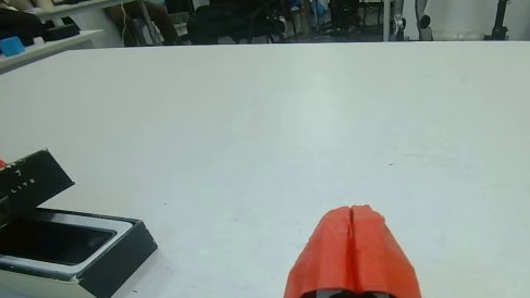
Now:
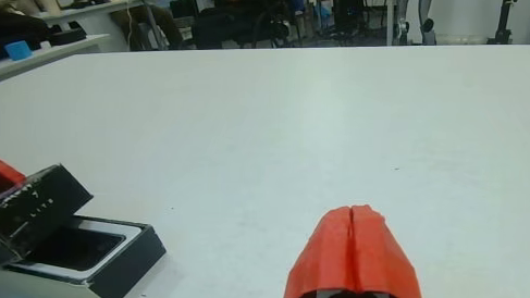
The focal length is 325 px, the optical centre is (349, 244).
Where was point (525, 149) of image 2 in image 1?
[519, 145]
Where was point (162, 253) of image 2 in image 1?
[154, 249]
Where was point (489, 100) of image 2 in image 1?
[484, 96]
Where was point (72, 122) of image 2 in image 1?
[64, 118]
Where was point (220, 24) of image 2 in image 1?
[215, 20]
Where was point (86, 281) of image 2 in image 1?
[76, 276]
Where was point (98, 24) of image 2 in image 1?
[91, 20]
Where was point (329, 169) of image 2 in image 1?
[323, 164]
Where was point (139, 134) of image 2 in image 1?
[132, 129]
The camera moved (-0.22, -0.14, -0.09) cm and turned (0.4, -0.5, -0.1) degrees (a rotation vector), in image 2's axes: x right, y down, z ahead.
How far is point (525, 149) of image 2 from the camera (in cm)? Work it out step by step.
Same point in image 1: (519, 145)
Lens distortion: small
Corrected for the turn = (519, 145) rotated by (-0.4, 0.5, 0.1) degrees = (522, 147)
Shift in x = 522 - 525 = -3 px, too small to triangulate
Estimated depth ≈ 28.2 cm
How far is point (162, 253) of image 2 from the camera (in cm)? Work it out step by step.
Same point in image 1: (154, 249)
Lens distortion: small
Corrected for the turn = (154, 249) rotated by (-0.4, 0.5, 0.1) degrees = (158, 251)
Shift in x = 158 - 162 = -4 px, too small to triangulate
Estimated depth ≈ 19.3 cm
